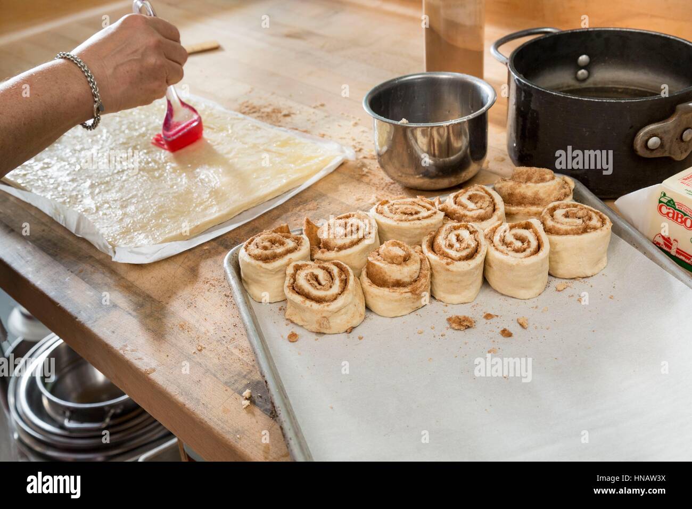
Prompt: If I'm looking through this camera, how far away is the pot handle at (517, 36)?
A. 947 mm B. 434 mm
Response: A. 947 mm

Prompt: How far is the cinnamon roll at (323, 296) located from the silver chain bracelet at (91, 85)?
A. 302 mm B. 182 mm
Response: A. 302 mm

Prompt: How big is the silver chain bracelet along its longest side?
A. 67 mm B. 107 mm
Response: A. 67 mm

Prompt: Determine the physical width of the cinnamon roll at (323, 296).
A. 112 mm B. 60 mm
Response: B. 60 mm

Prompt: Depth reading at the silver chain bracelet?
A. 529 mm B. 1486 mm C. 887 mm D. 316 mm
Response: C. 887 mm

